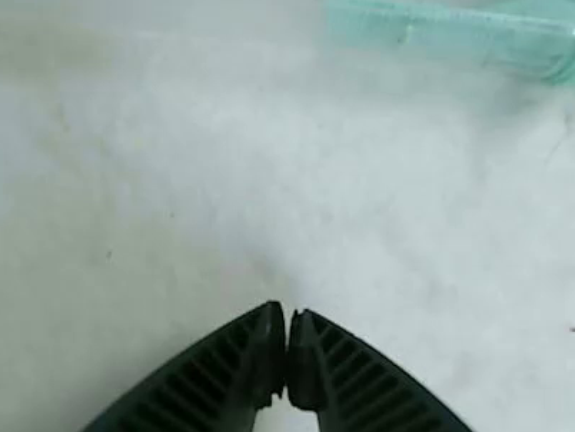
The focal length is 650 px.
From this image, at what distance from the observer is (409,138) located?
190 mm

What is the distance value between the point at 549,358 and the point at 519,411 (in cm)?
1.7

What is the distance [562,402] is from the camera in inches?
7.15

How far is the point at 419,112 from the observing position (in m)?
0.191

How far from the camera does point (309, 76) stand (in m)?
0.190

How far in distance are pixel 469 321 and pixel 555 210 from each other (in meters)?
0.042

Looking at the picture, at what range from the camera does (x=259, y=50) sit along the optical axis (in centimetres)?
19.0

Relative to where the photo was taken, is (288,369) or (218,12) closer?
(288,369)

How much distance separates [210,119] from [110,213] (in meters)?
0.039

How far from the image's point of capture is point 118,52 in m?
0.189

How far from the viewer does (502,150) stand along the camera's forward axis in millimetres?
191

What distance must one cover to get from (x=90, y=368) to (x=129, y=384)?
0.45 inches

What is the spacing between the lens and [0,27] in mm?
189

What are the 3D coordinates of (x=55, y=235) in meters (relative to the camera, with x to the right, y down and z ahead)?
(-0.064, 0.005, 0.182)

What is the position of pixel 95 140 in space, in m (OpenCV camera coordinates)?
(-0.054, -0.021, 0.186)

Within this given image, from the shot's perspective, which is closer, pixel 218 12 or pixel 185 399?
pixel 185 399

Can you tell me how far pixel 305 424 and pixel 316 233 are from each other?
0.053m

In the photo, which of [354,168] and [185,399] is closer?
[185,399]

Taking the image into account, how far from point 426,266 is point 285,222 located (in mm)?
43

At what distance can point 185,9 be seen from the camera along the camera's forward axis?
19.0cm

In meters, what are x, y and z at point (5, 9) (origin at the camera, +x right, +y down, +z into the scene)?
(-0.080, -0.059, 0.190)
